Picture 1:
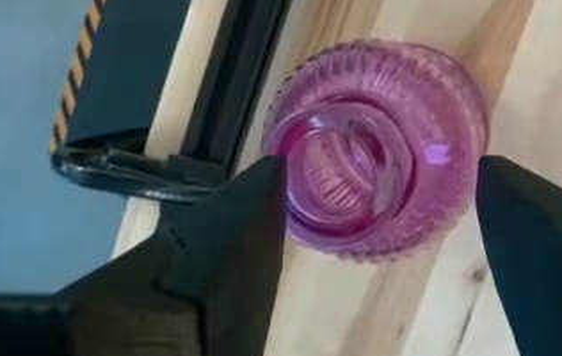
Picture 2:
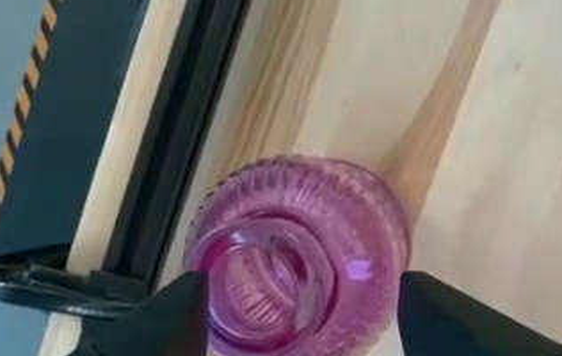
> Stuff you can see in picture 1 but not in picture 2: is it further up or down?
down
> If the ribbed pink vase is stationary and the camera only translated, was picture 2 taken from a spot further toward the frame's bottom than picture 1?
no
